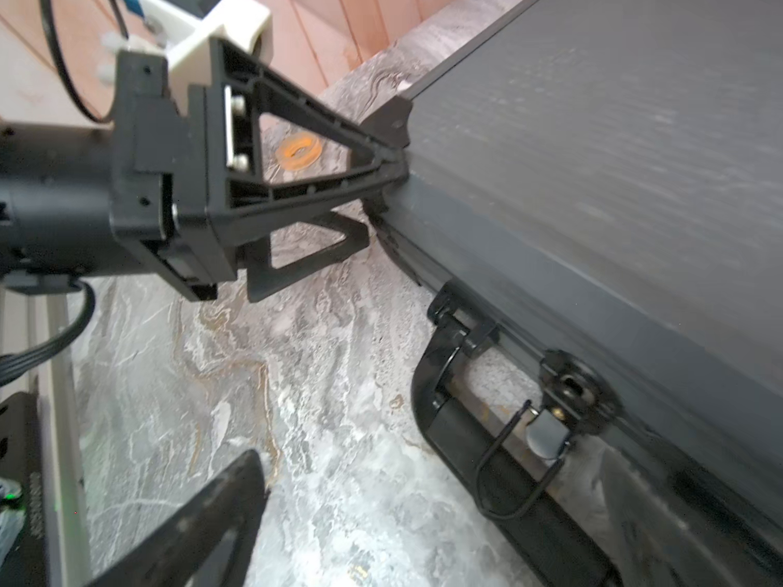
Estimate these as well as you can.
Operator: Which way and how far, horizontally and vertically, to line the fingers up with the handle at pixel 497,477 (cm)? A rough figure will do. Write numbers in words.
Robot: Three centimetres to the right, six centimetres down
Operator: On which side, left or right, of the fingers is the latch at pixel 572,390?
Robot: Right
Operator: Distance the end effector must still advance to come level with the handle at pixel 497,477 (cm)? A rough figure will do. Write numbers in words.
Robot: Four centimetres
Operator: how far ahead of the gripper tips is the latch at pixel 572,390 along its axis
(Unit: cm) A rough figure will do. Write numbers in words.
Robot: Four centimetres
